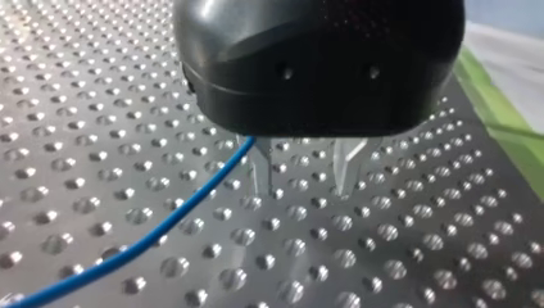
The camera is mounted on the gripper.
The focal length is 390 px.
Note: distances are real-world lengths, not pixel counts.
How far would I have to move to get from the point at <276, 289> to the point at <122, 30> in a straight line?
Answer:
25.4 cm
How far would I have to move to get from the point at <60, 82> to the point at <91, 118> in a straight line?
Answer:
4.3 cm
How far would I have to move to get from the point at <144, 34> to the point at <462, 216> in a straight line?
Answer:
25.9 cm
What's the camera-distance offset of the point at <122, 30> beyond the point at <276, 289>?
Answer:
17.0 cm
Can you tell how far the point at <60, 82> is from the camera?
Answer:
21.9 cm
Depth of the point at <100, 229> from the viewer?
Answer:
13.9 cm
